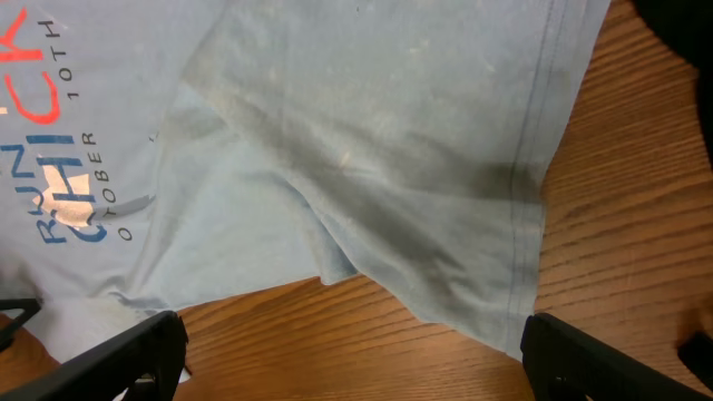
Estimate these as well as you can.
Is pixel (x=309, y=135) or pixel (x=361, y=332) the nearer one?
pixel (x=309, y=135)
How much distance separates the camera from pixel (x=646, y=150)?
around 19.3 cm
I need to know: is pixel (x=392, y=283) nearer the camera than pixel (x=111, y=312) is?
yes
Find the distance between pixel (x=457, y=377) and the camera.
around 28.1 cm
